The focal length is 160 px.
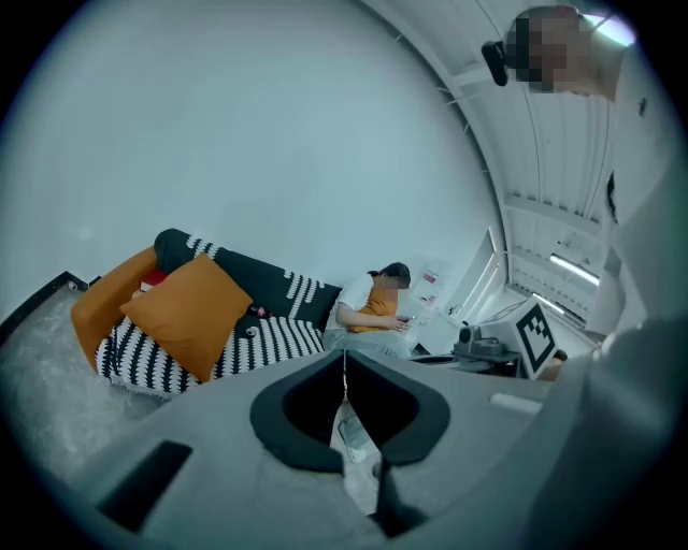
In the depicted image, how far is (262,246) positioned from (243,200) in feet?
0.975

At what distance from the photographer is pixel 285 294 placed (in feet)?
3.418

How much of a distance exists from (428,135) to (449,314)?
2878 millimetres

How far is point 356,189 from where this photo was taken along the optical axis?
3.503ft

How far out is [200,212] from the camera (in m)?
0.693

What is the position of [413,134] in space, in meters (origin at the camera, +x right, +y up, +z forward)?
(0.562, 1.167, 1.068)

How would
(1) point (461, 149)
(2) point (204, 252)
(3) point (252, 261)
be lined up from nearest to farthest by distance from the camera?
(2) point (204, 252)
(3) point (252, 261)
(1) point (461, 149)

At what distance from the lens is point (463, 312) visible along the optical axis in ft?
11.541

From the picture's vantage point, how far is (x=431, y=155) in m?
1.218

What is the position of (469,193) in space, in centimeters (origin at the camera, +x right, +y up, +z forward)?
(156.9, 101.1, 166.9)

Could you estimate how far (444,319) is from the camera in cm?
228.7

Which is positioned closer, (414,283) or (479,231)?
(414,283)

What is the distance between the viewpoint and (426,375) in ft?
0.211

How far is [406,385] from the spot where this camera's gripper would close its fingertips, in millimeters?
54

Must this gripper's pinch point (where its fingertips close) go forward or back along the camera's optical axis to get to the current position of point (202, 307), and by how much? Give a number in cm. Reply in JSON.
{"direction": "forward", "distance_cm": 43.1}

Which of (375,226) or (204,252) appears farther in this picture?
(375,226)

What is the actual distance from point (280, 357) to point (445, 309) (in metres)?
2.840

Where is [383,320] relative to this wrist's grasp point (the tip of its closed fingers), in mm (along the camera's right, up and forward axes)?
(217, -244, 855)

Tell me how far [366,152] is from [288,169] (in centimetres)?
55.7

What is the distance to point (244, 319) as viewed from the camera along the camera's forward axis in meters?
0.831

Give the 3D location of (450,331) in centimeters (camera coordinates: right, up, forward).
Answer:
(163.6, -92.8, 221.2)

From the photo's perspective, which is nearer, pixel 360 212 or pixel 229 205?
pixel 229 205

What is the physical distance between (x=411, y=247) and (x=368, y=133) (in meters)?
1.061

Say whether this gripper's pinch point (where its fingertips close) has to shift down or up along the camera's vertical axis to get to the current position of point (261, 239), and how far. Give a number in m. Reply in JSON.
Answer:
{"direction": "up", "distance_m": 0.259}

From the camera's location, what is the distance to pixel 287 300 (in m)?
1.055

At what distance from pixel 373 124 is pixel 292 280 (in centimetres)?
126.7

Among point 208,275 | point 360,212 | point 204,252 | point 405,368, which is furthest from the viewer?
point 360,212
